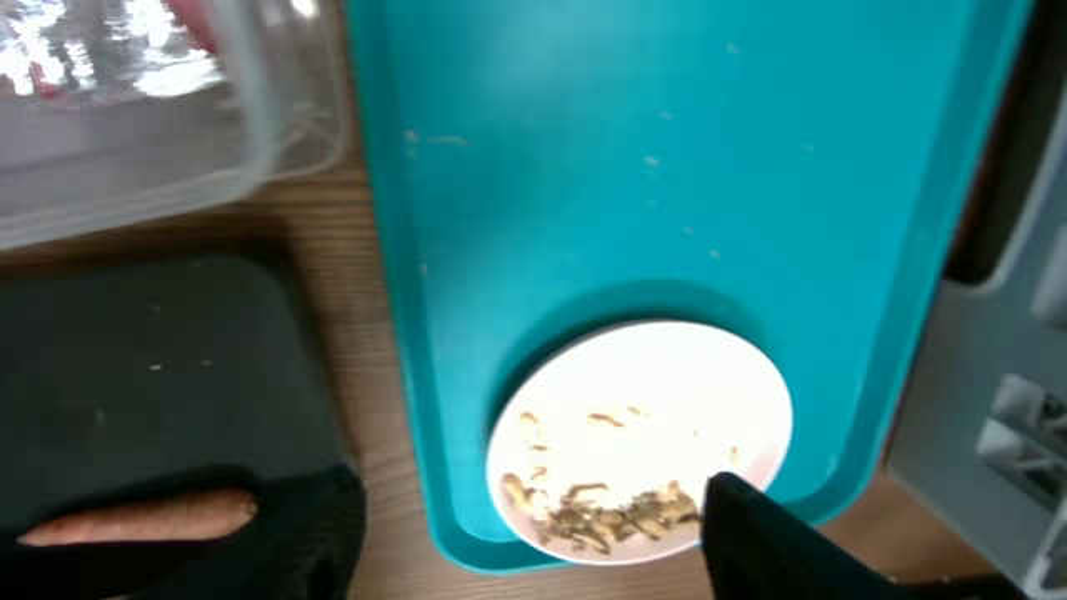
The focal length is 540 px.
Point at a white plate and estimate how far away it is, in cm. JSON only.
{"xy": [642, 415], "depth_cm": 33.0}
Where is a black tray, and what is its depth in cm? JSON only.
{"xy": [167, 367], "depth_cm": 28.3}
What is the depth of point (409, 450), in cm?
33.1
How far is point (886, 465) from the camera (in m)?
0.394
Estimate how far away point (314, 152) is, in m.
0.246
